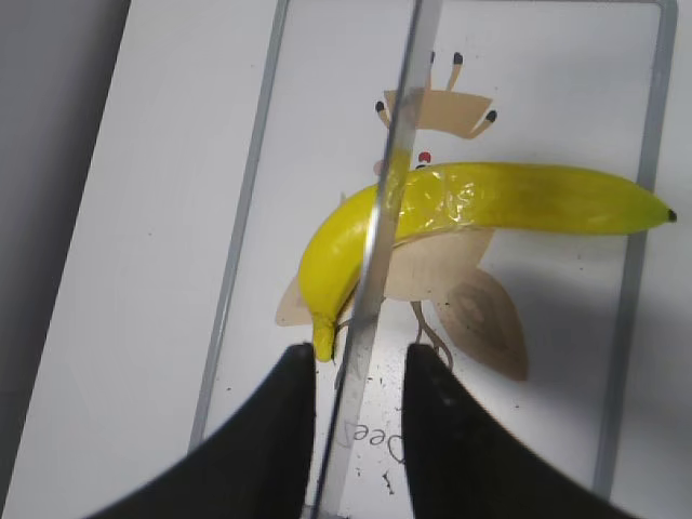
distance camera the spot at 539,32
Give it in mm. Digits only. 280
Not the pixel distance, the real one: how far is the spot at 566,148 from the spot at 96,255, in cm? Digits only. 29.8
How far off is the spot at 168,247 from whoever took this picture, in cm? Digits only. 34.2
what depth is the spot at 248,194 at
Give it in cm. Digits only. 32.2
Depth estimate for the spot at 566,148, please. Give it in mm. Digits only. 271
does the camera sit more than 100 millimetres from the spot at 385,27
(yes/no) Yes.
